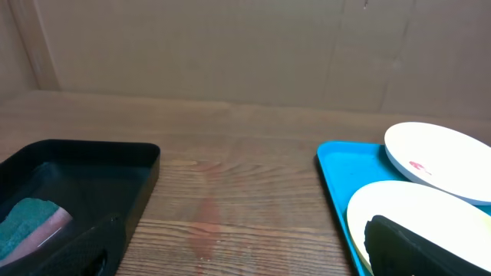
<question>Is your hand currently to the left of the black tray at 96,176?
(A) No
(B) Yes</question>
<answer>(A) No</answer>
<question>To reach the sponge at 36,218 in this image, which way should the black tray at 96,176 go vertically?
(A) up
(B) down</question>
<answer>(B) down</answer>
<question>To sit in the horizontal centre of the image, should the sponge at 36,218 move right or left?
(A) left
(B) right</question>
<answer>(B) right</answer>
